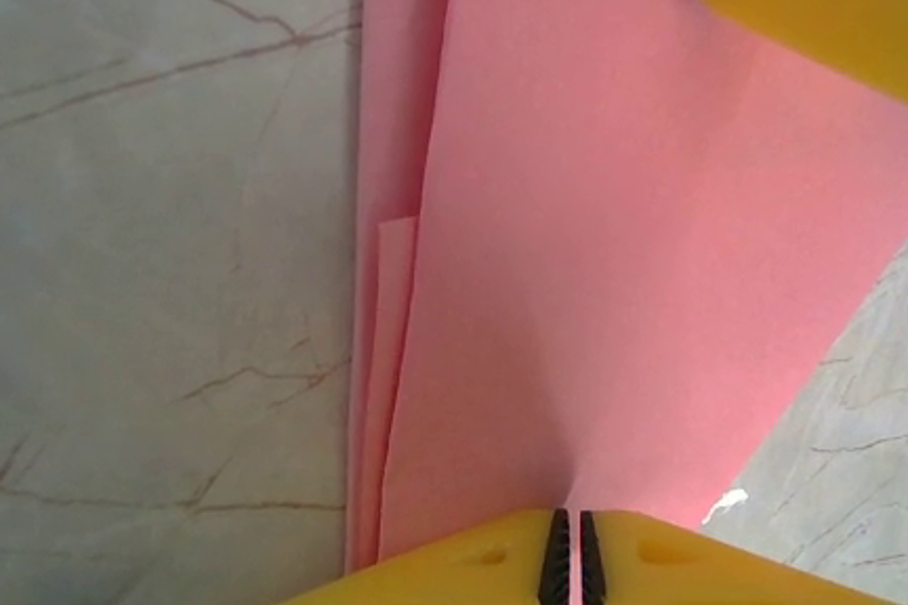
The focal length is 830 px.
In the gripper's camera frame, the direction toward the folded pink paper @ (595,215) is up.
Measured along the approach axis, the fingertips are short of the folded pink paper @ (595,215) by 1.0 cm.
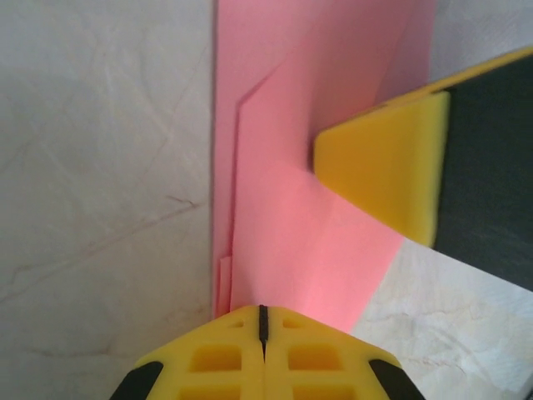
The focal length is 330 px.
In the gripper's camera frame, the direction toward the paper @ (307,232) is up.
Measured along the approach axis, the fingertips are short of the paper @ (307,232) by 2.3 cm.
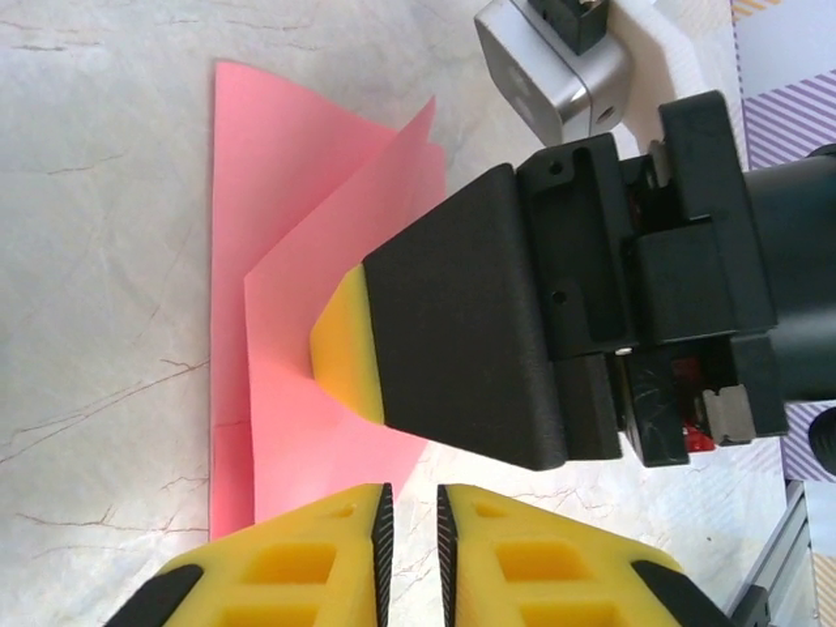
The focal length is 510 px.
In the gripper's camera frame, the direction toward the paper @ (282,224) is up.
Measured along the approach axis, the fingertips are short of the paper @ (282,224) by 8.1 cm.
